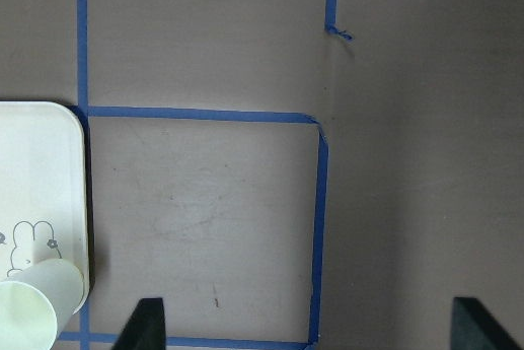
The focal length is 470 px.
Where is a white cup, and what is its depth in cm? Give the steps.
Pixel: (22, 312)
Endpoints: (13, 275), (49, 349)
Span in pixels = √((49 - 13)² + (349 - 275)²) = 82 px
Physical span ≈ 7.4 cm
Depth = focal length · physical span / span in pixels = 470 · 7.4 / 82 = 42.4 cm
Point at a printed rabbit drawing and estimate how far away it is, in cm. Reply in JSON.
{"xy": [35, 245], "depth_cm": 48.6}
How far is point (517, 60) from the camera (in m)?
0.453
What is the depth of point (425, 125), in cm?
46.3
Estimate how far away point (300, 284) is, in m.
0.486
